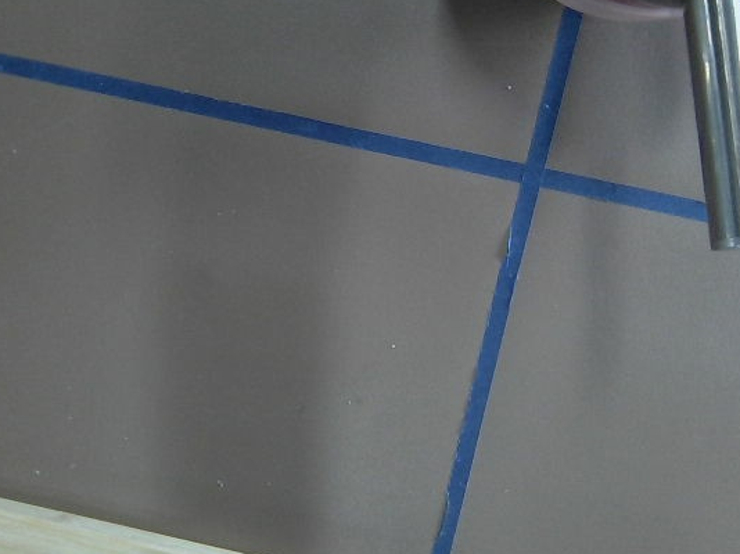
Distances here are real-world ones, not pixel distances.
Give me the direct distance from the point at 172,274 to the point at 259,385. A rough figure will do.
Somewhere around 77 millimetres.
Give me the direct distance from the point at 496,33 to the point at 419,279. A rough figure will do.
Somewhere around 133 millimetres.
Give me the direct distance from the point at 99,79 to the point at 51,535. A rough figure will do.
Somewhere around 250 millimetres.
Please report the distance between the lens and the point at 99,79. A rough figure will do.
Approximately 339 millimetres.
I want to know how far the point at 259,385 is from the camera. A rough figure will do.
354 millimetres from the camera.
